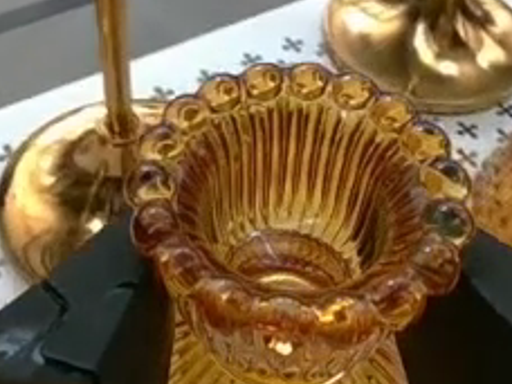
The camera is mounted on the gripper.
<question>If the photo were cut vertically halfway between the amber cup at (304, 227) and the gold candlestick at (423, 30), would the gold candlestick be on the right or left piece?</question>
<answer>right</answer>
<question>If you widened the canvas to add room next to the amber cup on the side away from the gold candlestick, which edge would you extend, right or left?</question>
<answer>left</answer>
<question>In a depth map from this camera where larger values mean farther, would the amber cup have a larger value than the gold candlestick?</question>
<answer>no</answer>
